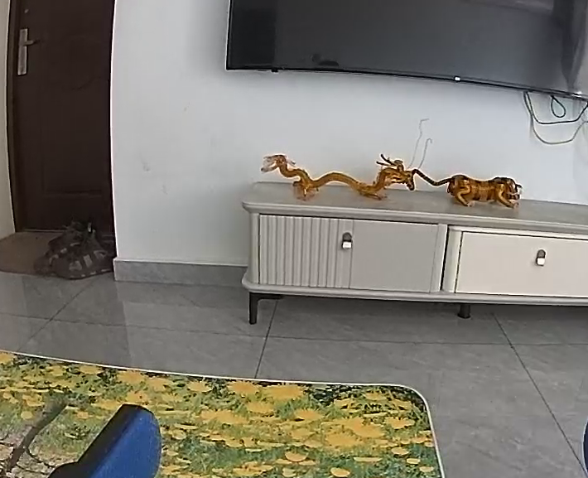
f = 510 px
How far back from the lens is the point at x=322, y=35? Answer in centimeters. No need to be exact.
Roughly 160 cm.

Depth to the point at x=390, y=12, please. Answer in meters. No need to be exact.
Roughly 1.56 m.

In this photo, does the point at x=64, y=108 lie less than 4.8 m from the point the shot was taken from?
yes

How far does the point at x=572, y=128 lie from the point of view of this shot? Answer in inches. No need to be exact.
That's 65 in.

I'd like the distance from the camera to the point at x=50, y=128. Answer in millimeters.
Approximately 2457 mm.

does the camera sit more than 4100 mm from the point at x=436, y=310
no

